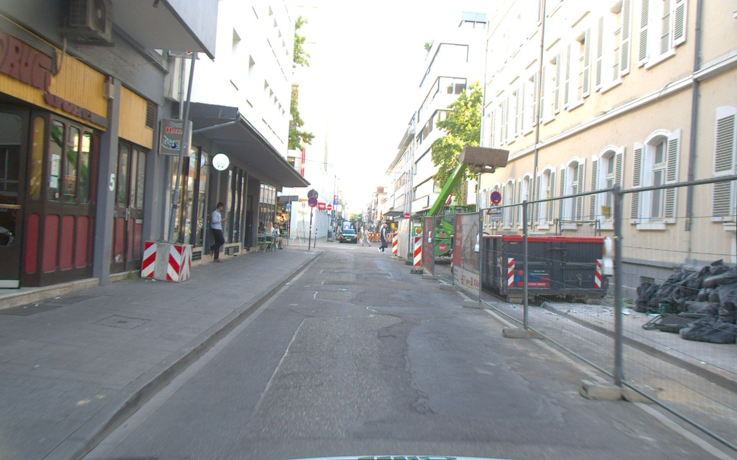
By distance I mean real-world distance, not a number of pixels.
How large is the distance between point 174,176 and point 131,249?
101 inches

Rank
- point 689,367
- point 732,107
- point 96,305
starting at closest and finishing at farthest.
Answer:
1. point 689,367
2. point 96,305
3. point 732,107

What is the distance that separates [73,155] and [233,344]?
515 centimetres

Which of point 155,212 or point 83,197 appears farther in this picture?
point 155,212

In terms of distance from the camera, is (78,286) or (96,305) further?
(78,286)

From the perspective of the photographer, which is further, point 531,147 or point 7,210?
point 531,147

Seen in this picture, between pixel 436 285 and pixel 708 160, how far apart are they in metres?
7.60

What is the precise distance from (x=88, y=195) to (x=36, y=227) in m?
2.20

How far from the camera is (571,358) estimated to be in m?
8.03

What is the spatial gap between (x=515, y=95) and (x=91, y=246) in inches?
913

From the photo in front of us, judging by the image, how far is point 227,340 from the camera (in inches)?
334

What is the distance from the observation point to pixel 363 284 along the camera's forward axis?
16.6 m

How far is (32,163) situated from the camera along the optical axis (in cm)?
897

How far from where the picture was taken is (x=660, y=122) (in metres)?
15.0

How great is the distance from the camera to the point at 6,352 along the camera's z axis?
6060mm

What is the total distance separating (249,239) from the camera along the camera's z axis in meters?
27.4

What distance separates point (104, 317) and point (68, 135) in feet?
12.8

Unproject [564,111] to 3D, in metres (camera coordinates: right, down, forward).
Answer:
(6.74, -3.88, 21.96)

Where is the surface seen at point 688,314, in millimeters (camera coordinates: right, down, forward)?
(5544, 1496, 10963)

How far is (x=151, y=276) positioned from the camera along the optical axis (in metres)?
13.0

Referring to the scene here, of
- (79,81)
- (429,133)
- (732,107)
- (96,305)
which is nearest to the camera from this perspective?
(96,305)

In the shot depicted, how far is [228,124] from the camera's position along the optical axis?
49.2 ft

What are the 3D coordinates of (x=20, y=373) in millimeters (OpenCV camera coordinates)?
(-3131, 1243, 5476)
